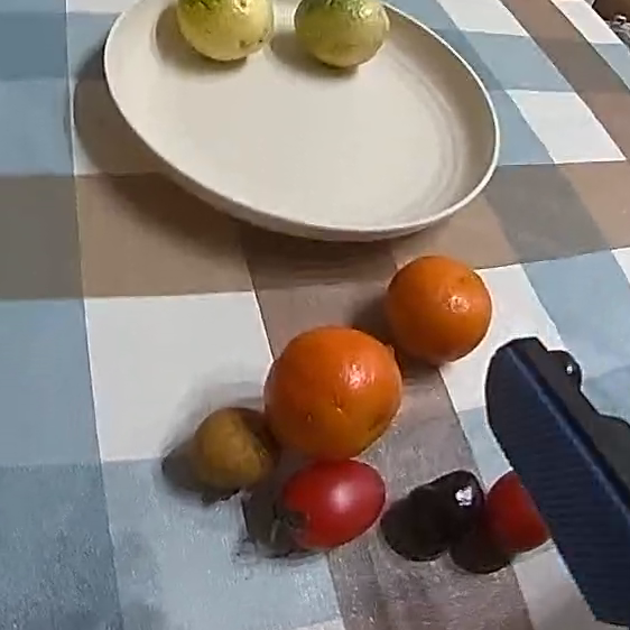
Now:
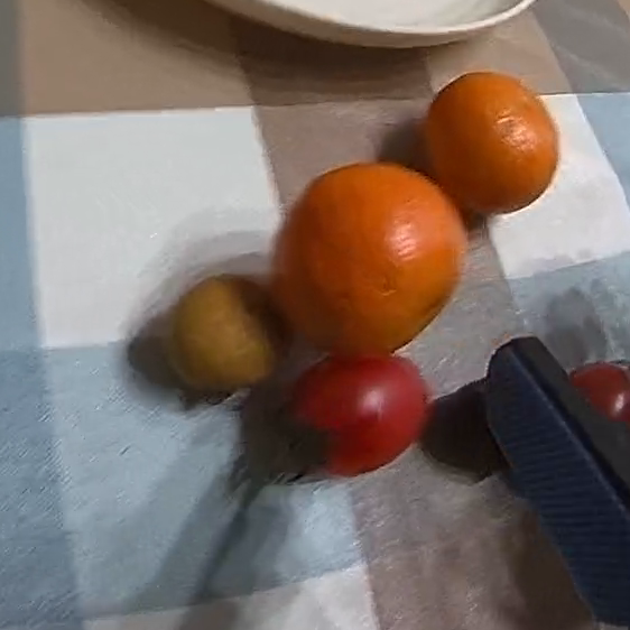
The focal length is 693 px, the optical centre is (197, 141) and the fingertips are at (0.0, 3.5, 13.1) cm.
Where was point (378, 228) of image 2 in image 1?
[334, 366]
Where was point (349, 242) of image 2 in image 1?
[314, 376]
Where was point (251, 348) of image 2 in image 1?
[250, 454]
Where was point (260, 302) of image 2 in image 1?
[259, 427]
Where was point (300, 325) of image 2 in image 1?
[288, 442]
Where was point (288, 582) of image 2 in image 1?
out of view
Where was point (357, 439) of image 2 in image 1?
[329, 520]
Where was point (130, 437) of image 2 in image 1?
[163, 526]
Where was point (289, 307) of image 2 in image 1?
[279, 429]
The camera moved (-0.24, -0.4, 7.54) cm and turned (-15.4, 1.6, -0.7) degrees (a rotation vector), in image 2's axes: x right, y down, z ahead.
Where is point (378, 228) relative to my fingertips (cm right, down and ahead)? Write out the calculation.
In image 1: (334, 366)
Lens distortion: noticeable, but triangulation still works here
Corrected for the turn = (334, 366) rotated by (15.4, -1.6, 0.7) degrees = (306, 173)
Disparity in x = 306 − 378 = -72 px
Pixels from centre = 306 − 197 = 109 px
Depth = (focal length × move right − pixels from centre × move ahead) ÷ disparity = (693 × (-0.24) − 109 × 7.54) ÷ (-72) = (-166.32 − 821.86) ÷ (-72) = -988.18 ÷ (-72) = 13.7 cm
Right of the camera = (x − centre x) × depth ÷ focal length = (378 − 197) × 13.7 ÷ 693 = 3.6 cm
Down from the camera = (y − centre y) × depth ÷ focal length = (228 − 141) × 13.7 ÷ 693 = 1.7 cm
From the fingertips = (right, down, depth) − fingertips = (3.6, 1.7, 13.7) − (0.0, 3.5, 13.1) = (3.6, -1.8, 0.6) cm
Between the fingers? maybe
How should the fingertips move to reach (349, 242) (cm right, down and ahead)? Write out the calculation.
In image 1: (314, 376)
Lens distortion: noticeable, but triangulation still works here
Corrected for the turn = (314, 376) rotated by (15.4, -1.6, 0.7) degrees = (287, 182)
Disparity in x = 287 − 349 = -62 px
Pixels from centre = 287 − 197 = 90 px
Depth = (focal length × move right − pixels from centre × move ahead) ÷ disparity = (693 × (-0.24) − 90 × 7.54) ÷ (-62) = (-166.32 − 678.6) ÷ (-62) = -844.92 ÷ (-62) = 13.6 cm
Right of the camera = (x − centre x) × depth ÷ focal length = (349 − 197) × 13.6 ÷ 693 = 3.0 cm
Down from the camera = (y − centre y) × depth ÷ focal length = (242 − 141) × 13.6 ÷ 693 = 2.0 cm
From the fingertips = (right, down, depth) − fingertips = (3.0, 2.0, 13.6) − (0.0, 3.5, 13.1) = (3.0, -1.5, 0.5) cm
Between the fingers? maybe
